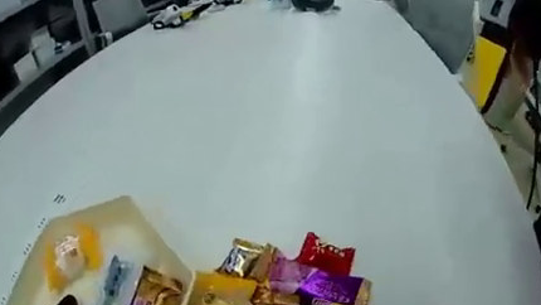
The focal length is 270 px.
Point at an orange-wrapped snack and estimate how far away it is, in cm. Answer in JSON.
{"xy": [77, 253], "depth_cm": 19.1}
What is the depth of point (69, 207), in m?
0.257
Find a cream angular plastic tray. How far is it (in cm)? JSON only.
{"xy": [127, 232], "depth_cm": 22.2}
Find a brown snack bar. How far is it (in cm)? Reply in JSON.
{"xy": [157, 295], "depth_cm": 17.4}
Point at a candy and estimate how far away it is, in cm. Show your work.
Pixel: (334, 260)
Opposite edges: (302, 246), (351, 265)
Span in the image = √((351 - 302)² + (265 - 246)²) = 53 px
True span ≈ 4.3 cm
Depth = focal length · true span / span in the image = 270 · 4.3 / 53 = 21.9 cm
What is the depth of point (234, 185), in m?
0.268
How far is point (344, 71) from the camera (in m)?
0.444
